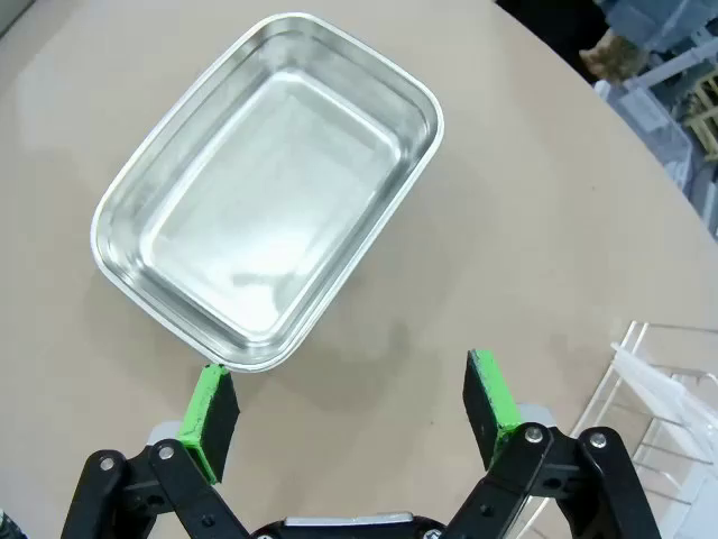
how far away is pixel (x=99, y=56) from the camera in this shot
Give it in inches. 9.6 inches.
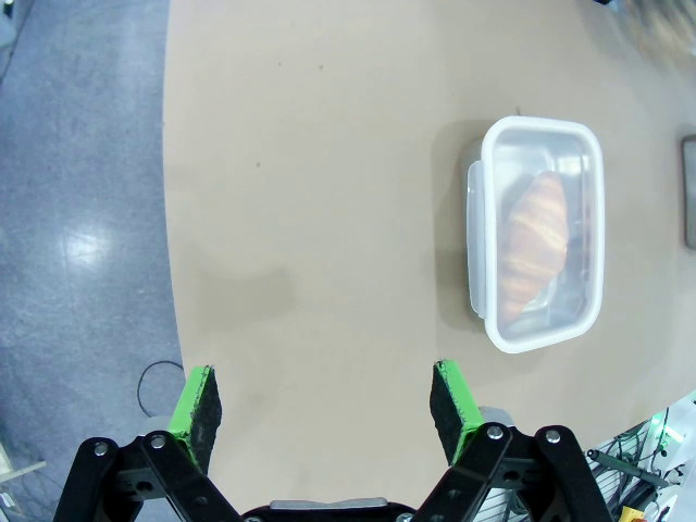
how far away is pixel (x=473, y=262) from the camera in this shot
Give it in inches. 13.5 inches.
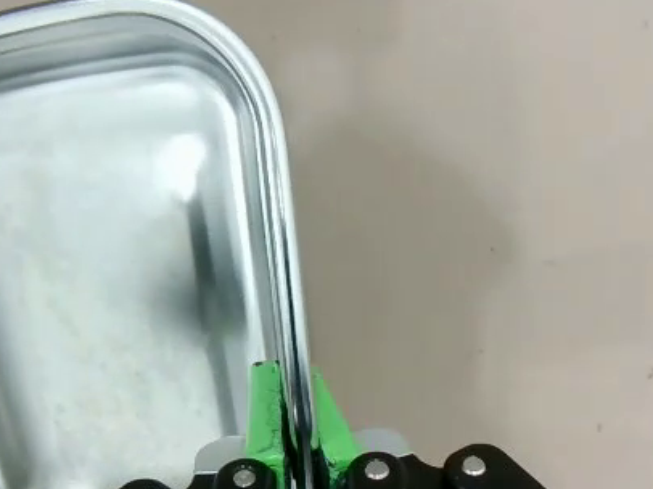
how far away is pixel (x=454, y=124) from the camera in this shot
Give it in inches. 6.1 inches.
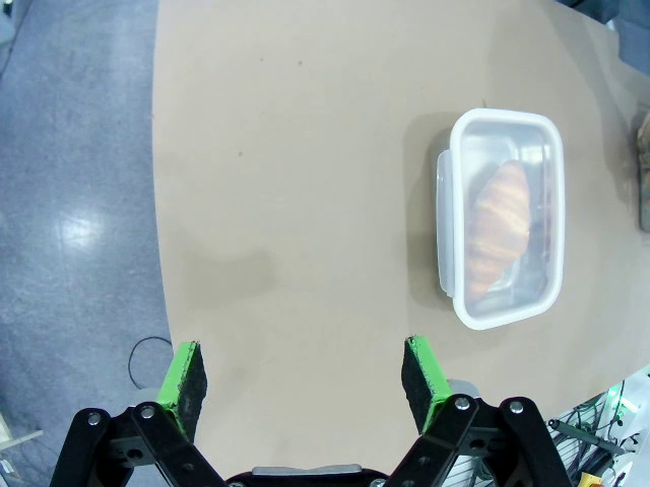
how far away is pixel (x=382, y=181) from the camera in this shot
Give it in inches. 13.0 inches.
